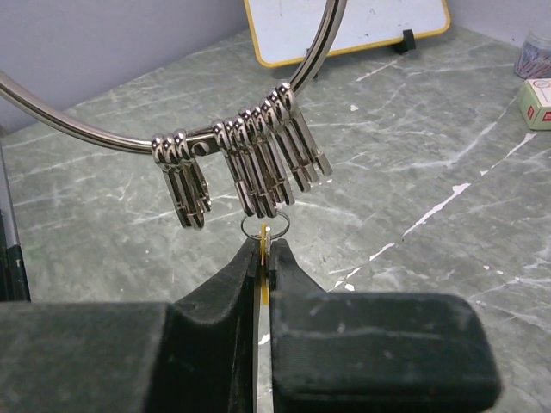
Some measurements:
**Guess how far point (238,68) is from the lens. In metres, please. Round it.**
0.56 metres

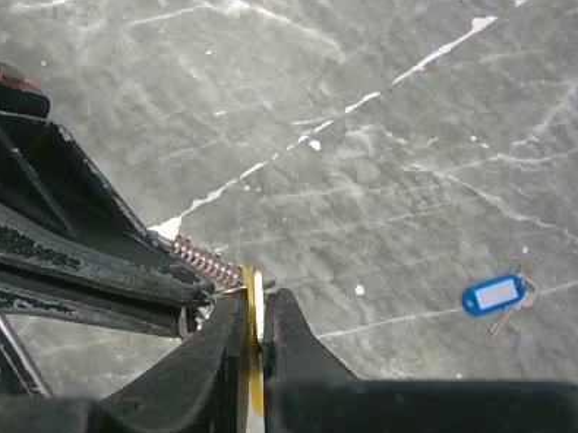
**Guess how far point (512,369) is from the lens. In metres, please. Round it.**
0.43 metres

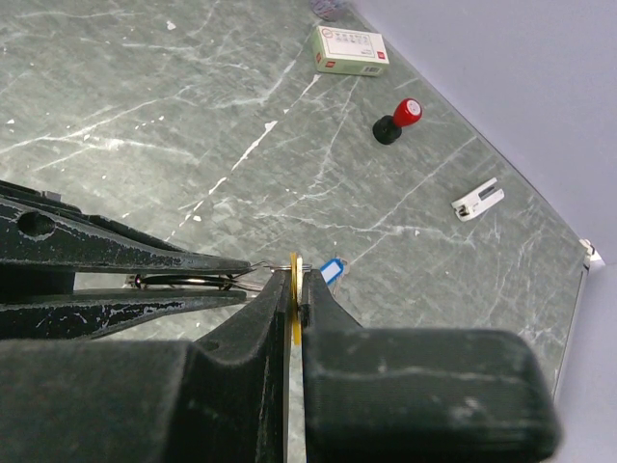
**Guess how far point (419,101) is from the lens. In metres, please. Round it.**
0.64 metres

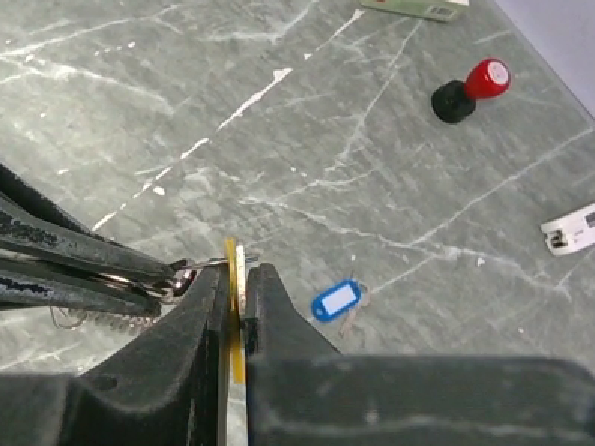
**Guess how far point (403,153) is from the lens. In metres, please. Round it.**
0.57 metres

